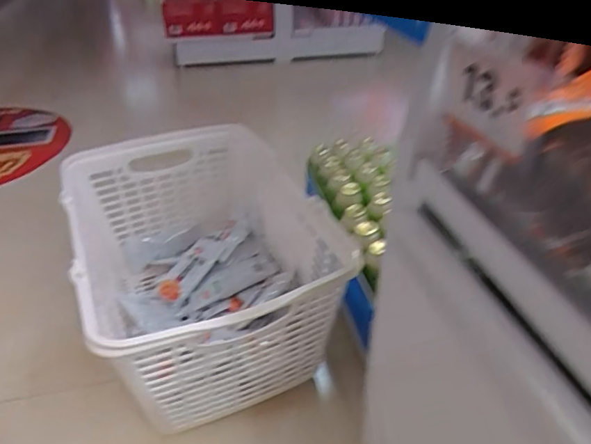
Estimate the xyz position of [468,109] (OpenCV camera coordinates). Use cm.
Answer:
(11.7, -7.5, 31.4)

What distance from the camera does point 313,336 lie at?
22.65 inches

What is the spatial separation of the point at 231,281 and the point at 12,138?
0.989m

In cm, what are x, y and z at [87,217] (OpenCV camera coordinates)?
(-35.1, -0.8, 78.8)

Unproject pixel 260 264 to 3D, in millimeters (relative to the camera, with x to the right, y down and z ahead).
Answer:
(-56, 68, 741)

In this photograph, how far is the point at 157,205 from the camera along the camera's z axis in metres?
0.822

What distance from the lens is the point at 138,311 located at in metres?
0.686

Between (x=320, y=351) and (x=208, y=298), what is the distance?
0.683ft

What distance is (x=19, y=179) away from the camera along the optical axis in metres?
1.116

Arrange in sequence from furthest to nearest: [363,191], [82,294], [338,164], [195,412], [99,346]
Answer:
[338,164] → [363,191] → [195,412] → [82,294] → [99,346]

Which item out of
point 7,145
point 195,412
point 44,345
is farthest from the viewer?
point 7,145

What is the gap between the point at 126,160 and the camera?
775 mm

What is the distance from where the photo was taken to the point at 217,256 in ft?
2.472

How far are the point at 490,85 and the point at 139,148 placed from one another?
0.608m

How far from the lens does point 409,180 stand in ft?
1.336

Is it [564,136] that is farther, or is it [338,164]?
[338,164]

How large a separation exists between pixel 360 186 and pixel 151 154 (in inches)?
14.12

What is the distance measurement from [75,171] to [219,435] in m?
0.456

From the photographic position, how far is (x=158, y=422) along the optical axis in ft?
1.905

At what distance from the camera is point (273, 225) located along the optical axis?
756 mm

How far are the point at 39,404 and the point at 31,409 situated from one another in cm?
1.1

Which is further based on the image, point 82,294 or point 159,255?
point 159,255

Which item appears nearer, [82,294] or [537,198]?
[537,198]
